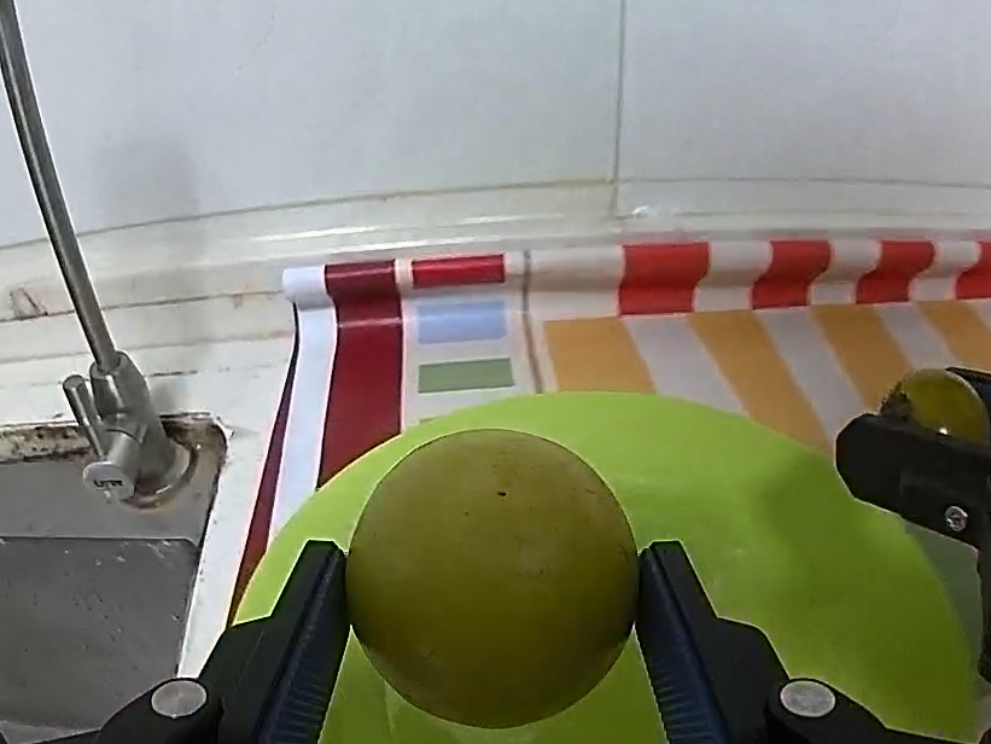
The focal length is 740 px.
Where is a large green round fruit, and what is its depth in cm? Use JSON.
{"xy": [489, 564], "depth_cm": 9.7}
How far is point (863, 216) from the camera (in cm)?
34.8
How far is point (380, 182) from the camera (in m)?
0.327
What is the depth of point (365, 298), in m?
0.338
